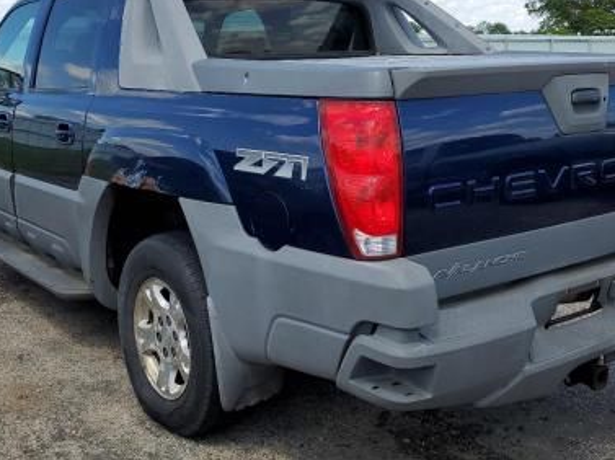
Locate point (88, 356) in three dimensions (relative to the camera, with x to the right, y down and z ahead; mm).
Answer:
(-1127, 648, 4254)

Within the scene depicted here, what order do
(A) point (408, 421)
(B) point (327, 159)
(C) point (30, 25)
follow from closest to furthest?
(B) point (327, 159), (A) point (408, 421), (C) point (30, 25)

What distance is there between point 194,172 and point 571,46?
21.5m

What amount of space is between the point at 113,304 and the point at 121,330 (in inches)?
12.8

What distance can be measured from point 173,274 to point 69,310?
2108mm

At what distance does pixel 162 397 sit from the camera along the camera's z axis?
336cm

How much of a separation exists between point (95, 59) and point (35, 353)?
1602 millimetres

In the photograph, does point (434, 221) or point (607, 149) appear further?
point (607, 149)

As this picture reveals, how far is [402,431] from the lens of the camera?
339cm

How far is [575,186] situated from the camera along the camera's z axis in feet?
9.42

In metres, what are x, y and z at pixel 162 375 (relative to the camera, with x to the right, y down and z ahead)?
(-0.60, 0.60, 3.39)

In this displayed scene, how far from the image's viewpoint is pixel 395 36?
4.39m

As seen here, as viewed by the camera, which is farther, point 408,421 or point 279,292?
point 408,421

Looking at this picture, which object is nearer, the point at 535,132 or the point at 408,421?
the point at 535,132

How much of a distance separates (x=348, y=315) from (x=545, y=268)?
32.1 inches

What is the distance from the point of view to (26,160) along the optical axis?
171 inches

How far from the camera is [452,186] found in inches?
99.2

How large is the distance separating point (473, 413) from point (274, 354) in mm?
1228

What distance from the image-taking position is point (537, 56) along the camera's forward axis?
3357 millimetres

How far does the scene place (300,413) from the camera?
141 inches

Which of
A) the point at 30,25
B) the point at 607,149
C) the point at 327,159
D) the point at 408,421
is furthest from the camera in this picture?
the point at 30,25

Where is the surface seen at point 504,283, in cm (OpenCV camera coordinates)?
(66, 18, 276)

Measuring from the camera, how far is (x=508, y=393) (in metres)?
2.60
